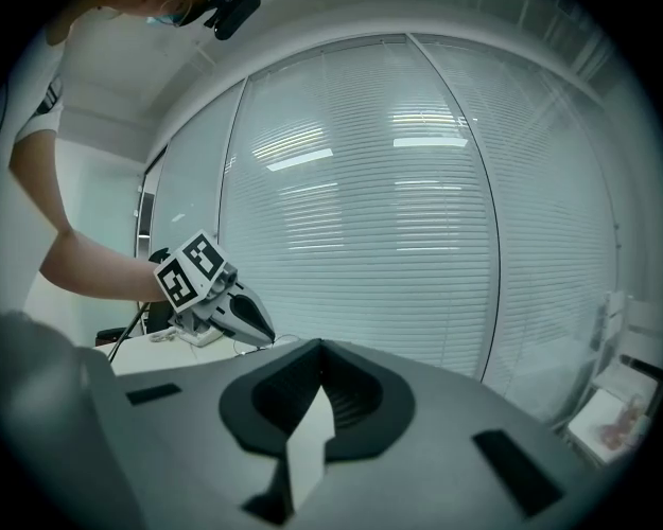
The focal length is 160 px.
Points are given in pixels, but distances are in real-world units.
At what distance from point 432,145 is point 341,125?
340 mm

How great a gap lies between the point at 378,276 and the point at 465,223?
321mm

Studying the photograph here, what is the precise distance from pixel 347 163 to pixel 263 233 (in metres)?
0.407

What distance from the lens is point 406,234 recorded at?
0.455 m

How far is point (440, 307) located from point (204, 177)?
127.9 cm

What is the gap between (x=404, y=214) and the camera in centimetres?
45.3

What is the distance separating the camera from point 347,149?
0.495 m

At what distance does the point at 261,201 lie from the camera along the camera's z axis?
60.0 centimetres

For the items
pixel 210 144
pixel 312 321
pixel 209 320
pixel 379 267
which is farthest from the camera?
pixel 210 144

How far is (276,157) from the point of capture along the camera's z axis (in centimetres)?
57.7

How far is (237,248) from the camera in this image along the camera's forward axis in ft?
2.100

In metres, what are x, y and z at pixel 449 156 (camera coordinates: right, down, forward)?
(0.387, -0.357, 0.394)

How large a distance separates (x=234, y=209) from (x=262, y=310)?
59.9 centimetres

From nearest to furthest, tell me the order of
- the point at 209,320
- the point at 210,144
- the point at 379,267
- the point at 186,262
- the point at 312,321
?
the point at 186,262
the point at 209,320
the point at 379,267
the point at 312,321
the point at 210,144

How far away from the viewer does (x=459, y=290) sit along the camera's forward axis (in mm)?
411

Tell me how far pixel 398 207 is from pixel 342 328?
1.419 feet

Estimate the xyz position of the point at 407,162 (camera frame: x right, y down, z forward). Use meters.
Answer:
(0.248, -0.332, 0.438)

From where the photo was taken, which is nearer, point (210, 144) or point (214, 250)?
point (214, 250)

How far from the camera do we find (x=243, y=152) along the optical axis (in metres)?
0.631

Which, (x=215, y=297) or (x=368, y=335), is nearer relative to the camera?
(x=215, y=297)

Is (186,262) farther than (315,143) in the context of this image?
No

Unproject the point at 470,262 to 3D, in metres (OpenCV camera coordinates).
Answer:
(0.423, -0.007, 0.398)

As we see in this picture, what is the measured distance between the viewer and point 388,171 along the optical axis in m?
0.459
